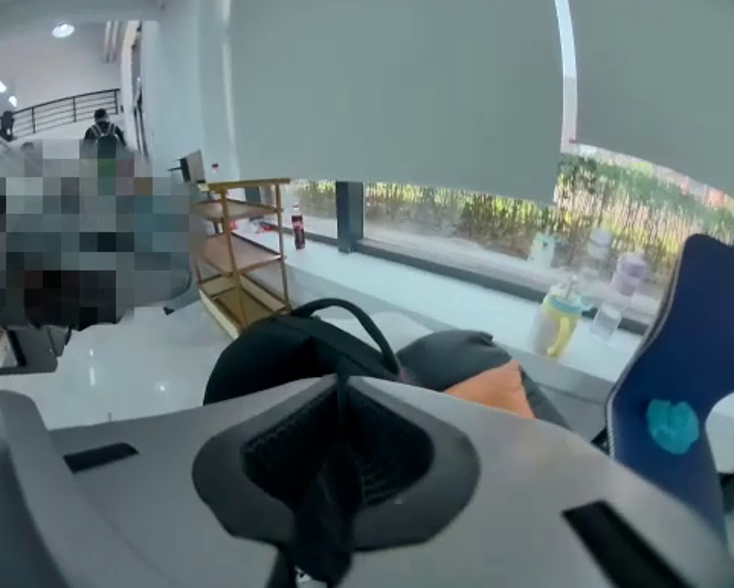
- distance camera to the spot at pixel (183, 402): 1156 mm
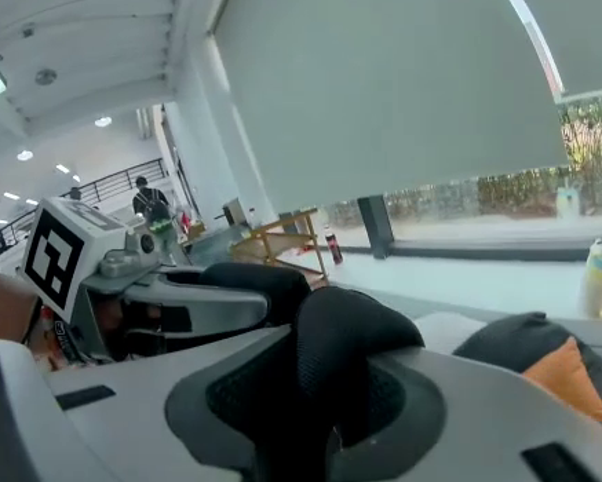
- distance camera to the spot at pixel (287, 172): 1450 mm
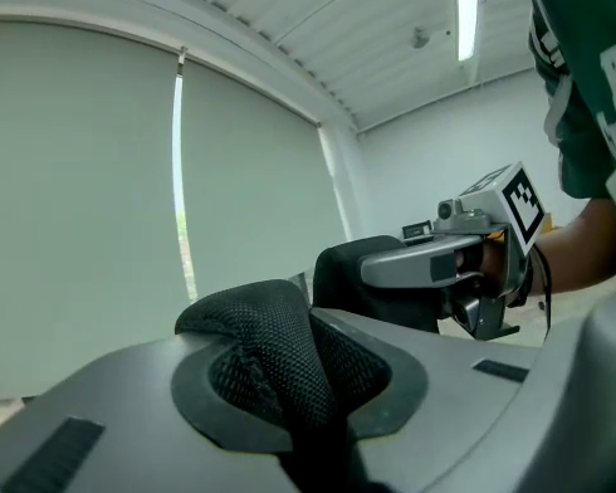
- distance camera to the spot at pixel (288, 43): 1287 mm
